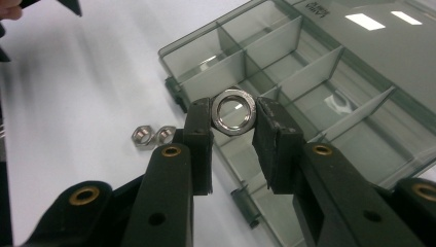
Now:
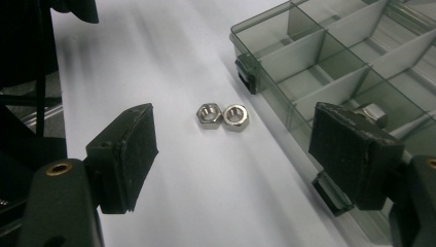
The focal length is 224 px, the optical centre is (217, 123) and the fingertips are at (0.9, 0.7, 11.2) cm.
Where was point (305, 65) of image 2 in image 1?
[236, 80]
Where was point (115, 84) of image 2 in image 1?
[57, 109]
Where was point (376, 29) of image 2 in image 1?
[300, 42]
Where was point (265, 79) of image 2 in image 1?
[189, 102]
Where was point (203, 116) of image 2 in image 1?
[138, 139]
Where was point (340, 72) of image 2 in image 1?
[263, 88]
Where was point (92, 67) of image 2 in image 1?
[32, 92]
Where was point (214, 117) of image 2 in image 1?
[148, 139]
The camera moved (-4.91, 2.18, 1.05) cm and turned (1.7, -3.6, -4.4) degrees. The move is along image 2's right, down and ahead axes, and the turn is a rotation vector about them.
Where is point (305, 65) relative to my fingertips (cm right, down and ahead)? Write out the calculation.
Same point in image 1: (236, 80)
Lens distortion: small
With the camera's turn undone = (236, 80) rotated by (-1.7, 3.6, 4.4) degrees = (253, 89)
Parallax in x = 253 - 305 = -52 px
Pixels from centre = 253 - 217 = 36 px
Depth = (focal length * move right - pixels from centre * move ahead) / parallax = (224 * (-4.91) - 36 * 1.05) / (-52) = (-1099.84 - 37.8) / (-52) = -1137.64 / (-52) = 21.9 cm
Right of the camera = (x - centre x) * depth / focal length = (305 - 217) * 21.9 / 224 = 8.6 cm
Down from the camera = (y - centre y) * depth / focal length = (65 - 123) * 21.9 / 224 = -5.7 cm
From the fingertips = (right, down, depth) - fingertips = (8.6, -5.7, 21.9) - (0.9, 0.7, 11.2) = (7.7, -6.4, 10.7) cm
Would closing now pinch that exact spot? no
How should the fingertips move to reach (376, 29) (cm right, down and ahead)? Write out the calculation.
Same point in image 1: (300, 42)
Lens distortion: small
With the camera's turn undone = (300, 42) rotated by (-1.7, 3.6, 4.4) degrees = (321, 55)
Parallax in x = 321 - 376 = -55 px
Pixels from centre = 321 - 217 = 104 px
Depth = (focal length * move right - pixels from centre * move ahead) / parallax = (224 * (-4.91) - 104 * 1.05) / (-55) = (-1099.84 - 109.2) / (-55) = -1209.04 / (-55) = 22.0 cm
Right of the camera: about 15.8 cm
Down from the camera: about -9.3 cm
From the fingertips = (right, down, depth) - fingertips = (15.8, -9.3, 22.0) - (0.9, 0.7, 11.2) = (14.9, -10.0, 10.8) cm
Would closing now pinch that exact spot? no
